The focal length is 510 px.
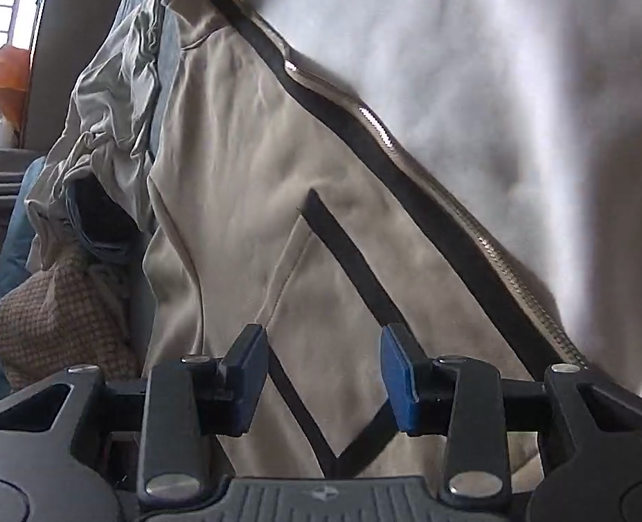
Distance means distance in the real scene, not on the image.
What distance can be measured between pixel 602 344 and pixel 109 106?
658 millimetres

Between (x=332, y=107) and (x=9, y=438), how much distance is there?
0.813 ft

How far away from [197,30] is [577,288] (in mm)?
387

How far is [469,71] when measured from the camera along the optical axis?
0.640ft

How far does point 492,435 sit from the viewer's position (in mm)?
70

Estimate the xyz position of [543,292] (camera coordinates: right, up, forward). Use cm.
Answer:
(8.0, -1.2, 17.4)

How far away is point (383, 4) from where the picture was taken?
0.782 ft

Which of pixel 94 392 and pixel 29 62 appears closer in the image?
pixel 94 392

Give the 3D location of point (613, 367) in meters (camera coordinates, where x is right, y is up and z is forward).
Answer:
(0.097, -0.038, 0.151)

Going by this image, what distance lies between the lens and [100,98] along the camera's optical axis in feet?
2.147

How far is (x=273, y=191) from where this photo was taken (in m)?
0.326

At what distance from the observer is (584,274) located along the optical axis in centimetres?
15.9

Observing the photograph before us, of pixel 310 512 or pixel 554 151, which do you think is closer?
pixel 310 512

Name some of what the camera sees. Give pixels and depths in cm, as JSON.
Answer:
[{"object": "dark-edged pocket", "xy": [330, 293], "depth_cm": 27.8}, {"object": "zipper", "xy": [399, 161], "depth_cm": 23.4}]

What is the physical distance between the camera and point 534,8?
166 mm

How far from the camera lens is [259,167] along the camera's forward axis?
344mm

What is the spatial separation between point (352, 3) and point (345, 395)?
0.214 meters

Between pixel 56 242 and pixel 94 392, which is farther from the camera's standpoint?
pixel 56 242
